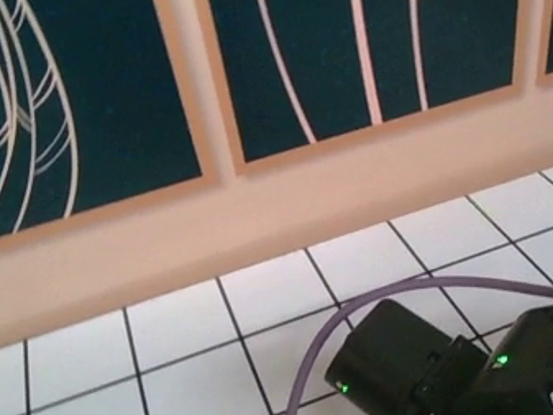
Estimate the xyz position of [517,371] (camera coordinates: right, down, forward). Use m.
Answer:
(0.110, 0.075, 0.282)

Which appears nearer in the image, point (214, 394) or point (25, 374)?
point (214, 394)

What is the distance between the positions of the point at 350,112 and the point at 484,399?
0.42 m

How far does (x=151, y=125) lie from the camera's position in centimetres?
60.6

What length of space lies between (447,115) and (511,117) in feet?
0.28

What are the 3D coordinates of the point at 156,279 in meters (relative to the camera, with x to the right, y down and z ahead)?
(-0.124, 0.076, 0.690)

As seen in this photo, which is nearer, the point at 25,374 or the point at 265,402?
the point at 265,402

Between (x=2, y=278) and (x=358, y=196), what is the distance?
1.201ft

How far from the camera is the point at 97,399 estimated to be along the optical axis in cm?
58.5

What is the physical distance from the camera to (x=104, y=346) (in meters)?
0.64

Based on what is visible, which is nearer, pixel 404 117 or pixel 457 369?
pixel 457 369

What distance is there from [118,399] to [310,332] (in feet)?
0.60

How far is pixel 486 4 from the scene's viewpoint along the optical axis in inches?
25.41

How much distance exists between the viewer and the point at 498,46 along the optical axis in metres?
0.68

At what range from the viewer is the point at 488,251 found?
0.66 metres

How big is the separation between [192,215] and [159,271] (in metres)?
0.07

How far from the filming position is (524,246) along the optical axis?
2.151ft

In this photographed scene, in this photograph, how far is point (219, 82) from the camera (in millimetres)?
605

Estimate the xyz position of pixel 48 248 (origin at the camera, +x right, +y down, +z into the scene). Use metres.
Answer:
(-0.213, 0.040, 0.636)

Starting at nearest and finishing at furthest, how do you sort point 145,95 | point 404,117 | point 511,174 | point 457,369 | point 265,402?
point 457,369, point 265,402, point 145,95, point 404,117, point 511,174

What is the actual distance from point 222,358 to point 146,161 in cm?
19.5

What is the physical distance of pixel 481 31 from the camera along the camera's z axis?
661mm

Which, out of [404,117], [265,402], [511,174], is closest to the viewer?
[265,402]
